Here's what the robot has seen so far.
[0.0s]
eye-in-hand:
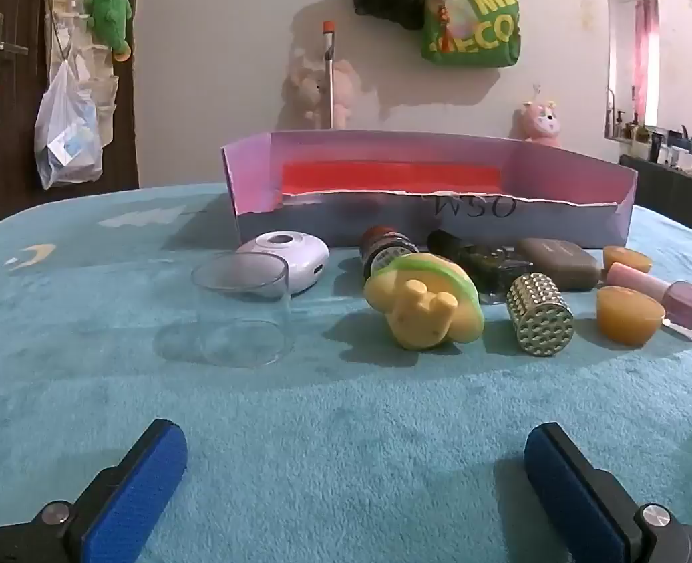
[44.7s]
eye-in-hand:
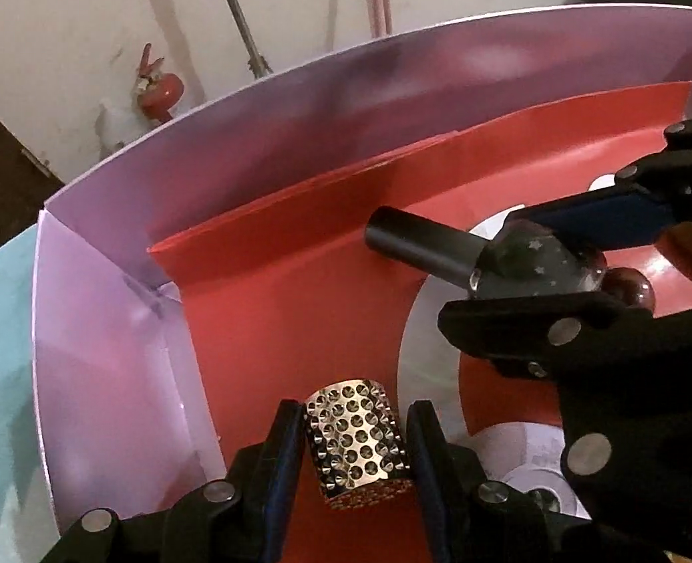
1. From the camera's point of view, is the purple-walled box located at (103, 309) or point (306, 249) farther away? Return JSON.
{"answer": "point (306, 249)"}
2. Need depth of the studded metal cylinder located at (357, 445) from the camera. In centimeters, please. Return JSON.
{"answer_cm": 10.5}
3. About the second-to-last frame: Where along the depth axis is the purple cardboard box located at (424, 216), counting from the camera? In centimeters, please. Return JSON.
{"answer_cm": 25.0}
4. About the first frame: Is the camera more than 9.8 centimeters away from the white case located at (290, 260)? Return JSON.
{"answer": true}
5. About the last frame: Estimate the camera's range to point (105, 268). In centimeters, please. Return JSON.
{"answer_cm": 12.5}
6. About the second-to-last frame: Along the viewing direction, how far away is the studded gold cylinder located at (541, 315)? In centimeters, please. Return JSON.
{"answer_cm": 14.4}
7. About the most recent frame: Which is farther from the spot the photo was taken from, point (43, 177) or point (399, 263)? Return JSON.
{"answer": "point (43, 177)"}
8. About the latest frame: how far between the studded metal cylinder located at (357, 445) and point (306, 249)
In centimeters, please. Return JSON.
{"answer_cm": 7.1}
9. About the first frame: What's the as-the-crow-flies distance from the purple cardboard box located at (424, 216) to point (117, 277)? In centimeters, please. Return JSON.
{"answer_cm": 19.2}
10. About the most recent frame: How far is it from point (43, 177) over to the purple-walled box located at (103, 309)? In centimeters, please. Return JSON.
{"answer_cm": 113.6}
